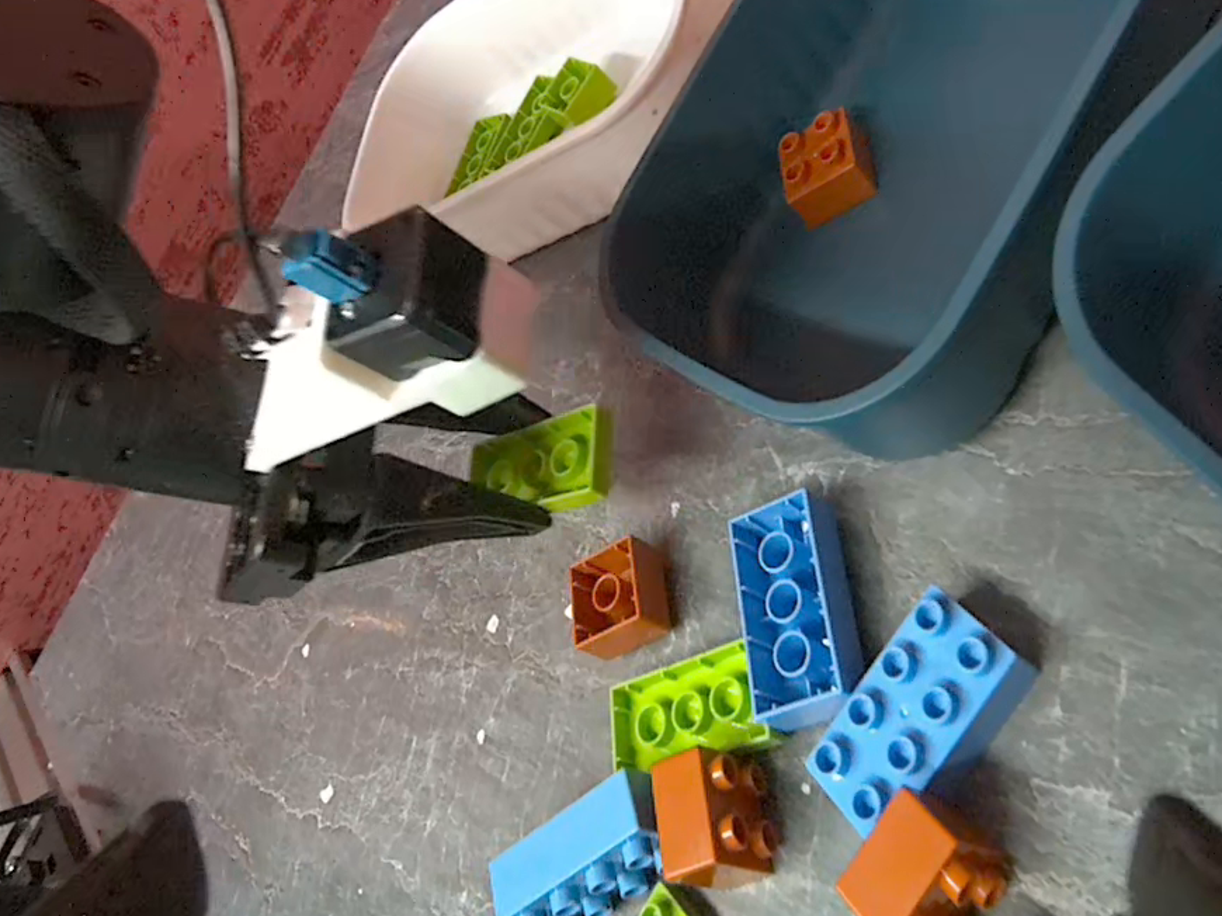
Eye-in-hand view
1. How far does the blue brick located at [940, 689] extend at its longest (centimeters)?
approx. 6.2 centimeters
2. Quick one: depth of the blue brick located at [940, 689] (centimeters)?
approx. 25.9 centimeters
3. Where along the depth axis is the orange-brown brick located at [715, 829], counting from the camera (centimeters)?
approx. 27.7 centimeters
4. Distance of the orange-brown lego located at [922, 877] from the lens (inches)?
approx. 9.2 inches
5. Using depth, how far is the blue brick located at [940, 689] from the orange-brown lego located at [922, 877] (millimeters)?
approx. 44 millimeters
